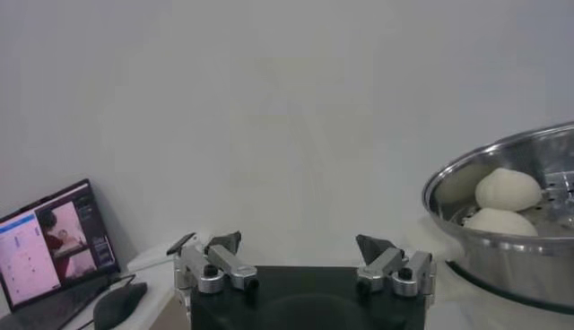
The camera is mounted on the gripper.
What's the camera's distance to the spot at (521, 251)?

9.9 in

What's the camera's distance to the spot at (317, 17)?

23.7 in

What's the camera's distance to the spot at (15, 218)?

30.5 in

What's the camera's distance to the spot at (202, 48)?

25.6 in

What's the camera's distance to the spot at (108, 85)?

27.4 in

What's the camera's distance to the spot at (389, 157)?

25.4 in

